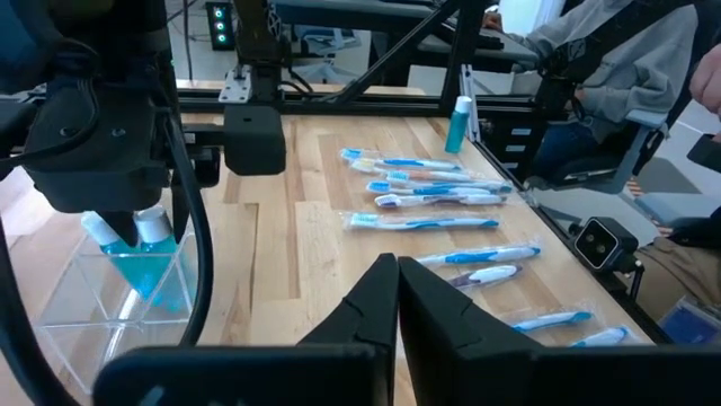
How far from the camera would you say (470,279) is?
1.239ft

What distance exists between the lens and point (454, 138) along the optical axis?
621 mm

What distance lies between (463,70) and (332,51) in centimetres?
287.3

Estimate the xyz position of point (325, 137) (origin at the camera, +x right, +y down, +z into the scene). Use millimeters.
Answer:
(-66, -119, 626)

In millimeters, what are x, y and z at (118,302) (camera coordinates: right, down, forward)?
(-215, 84, 317)

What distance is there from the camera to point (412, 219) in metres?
0.46

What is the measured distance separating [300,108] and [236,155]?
1.575 ft

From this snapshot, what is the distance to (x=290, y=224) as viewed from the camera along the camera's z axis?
42.9 cm

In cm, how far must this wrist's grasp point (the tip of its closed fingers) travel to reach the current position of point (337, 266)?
27.8

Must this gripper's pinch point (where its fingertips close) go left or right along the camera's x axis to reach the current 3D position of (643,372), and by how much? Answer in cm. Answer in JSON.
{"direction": "right", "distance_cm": 1.7}

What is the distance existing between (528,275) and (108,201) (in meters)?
0.39

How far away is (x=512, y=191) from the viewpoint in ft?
1.76

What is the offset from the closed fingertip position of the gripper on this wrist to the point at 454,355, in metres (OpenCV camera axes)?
(0.005, 0.005, -0.050)

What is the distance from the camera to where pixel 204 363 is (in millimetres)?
35

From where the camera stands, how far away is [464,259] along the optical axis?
0.40 metres

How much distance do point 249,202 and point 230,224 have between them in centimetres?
4.8

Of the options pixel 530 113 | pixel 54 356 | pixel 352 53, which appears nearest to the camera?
pixel 54 356

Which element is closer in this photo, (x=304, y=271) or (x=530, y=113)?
(x=304, y=271)

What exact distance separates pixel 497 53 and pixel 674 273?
0.81 m

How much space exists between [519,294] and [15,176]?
2.008 feet

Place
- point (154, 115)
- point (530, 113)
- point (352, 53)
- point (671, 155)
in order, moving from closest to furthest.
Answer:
point (154, 115) < point (530, 113) < point (671, 155) < point (352, 53)

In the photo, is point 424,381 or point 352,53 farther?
point 352,53

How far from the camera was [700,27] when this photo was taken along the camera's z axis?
4.071 feet

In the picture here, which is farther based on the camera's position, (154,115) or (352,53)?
(352,53)

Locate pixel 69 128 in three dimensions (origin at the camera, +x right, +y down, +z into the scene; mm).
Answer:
(-141, -38, 172)

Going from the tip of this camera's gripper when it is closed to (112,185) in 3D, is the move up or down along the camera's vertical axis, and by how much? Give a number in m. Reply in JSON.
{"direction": "up", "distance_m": 0.029}

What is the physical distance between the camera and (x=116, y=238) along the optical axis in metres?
0.26
